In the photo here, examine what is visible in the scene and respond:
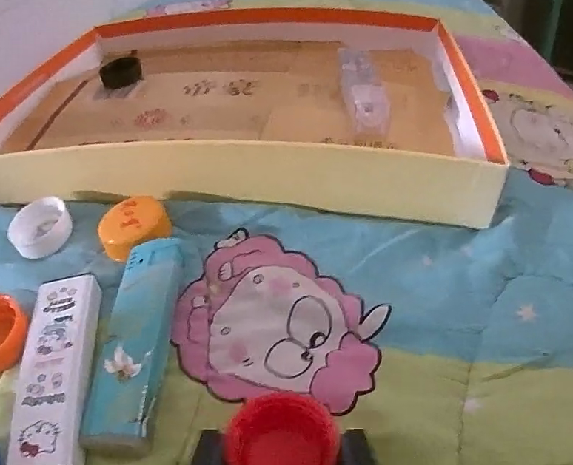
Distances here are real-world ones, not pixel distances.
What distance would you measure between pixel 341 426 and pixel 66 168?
0.537 feet

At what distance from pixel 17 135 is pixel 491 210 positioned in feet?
0.95

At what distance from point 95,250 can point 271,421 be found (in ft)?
0.37

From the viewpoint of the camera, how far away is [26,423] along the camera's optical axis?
0.374 feet

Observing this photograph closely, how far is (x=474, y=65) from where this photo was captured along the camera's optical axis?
337 mm

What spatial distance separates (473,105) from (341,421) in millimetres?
177

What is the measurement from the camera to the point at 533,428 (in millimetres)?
116

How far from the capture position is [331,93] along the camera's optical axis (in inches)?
10.78

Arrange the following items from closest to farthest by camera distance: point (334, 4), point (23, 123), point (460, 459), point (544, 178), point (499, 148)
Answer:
1. point (460, 459)
2. point (499, 148)
3. point (544, 178)
4. point (23, 123)
5. point (334, 4)

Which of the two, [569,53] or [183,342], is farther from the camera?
[569,53]

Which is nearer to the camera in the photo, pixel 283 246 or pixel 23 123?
pixel 283 246

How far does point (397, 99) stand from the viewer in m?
0.27

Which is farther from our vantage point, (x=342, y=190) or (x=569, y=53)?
(x=569, y=53)

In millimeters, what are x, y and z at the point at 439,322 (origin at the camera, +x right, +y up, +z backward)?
(52, -30, -148)

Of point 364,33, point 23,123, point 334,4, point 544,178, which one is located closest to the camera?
point 544,178

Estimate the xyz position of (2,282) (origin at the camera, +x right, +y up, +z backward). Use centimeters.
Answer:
(-12.5, -1.6, -17.3)

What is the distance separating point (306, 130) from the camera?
0.24 metres

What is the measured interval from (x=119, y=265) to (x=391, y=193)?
0.368 ft

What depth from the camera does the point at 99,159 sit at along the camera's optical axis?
0.19 metres

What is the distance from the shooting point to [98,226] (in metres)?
0.19

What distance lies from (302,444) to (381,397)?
29 millimetres

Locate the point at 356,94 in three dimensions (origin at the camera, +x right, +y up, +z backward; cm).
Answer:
(3.6, 7.5, -23.5)

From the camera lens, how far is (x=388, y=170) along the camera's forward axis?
17.3 centimetres
